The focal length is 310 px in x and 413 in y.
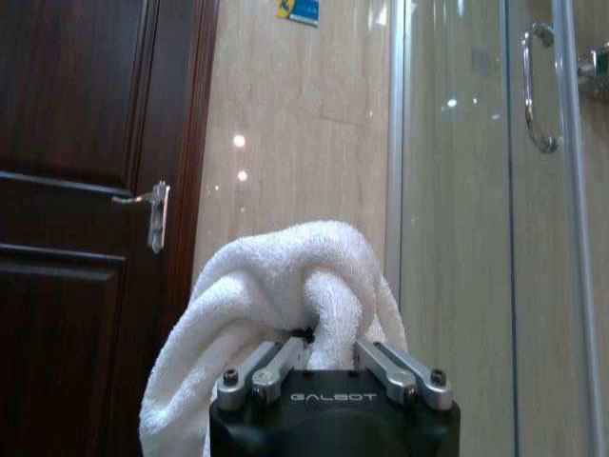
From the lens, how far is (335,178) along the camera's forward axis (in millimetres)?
878

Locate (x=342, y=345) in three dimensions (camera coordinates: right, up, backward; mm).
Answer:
(21, -52, -193)

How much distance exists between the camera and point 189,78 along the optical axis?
82.7cm

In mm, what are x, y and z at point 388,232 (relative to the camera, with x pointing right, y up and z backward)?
(226, 3, -863)

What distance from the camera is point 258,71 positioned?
34.53 inches

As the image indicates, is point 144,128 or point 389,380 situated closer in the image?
point 389,380

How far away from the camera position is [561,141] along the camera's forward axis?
463 millimetres

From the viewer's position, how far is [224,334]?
23.5 centimetres

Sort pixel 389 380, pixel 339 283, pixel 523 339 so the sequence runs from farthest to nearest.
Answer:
pixel 523 339
pixel 339 283
pixel 389 380

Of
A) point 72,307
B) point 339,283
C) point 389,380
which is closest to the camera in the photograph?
point 389,380

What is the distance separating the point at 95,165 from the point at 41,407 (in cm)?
49.1

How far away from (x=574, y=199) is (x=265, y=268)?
18.60 inches

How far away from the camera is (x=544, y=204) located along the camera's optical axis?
1.532ft

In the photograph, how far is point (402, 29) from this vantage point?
957 millimetres

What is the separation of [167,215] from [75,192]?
0.251m

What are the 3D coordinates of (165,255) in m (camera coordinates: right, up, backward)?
(-0.400, -0.045, -0.863)

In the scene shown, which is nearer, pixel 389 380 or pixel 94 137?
pixel 389 380

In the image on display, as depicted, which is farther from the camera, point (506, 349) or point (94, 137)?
point (94, 137)

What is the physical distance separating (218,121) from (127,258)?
0.380m

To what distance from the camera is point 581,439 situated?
1.308ft

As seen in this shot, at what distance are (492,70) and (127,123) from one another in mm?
926

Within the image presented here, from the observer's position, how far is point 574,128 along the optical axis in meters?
0.461

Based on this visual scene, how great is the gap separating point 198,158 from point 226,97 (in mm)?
159
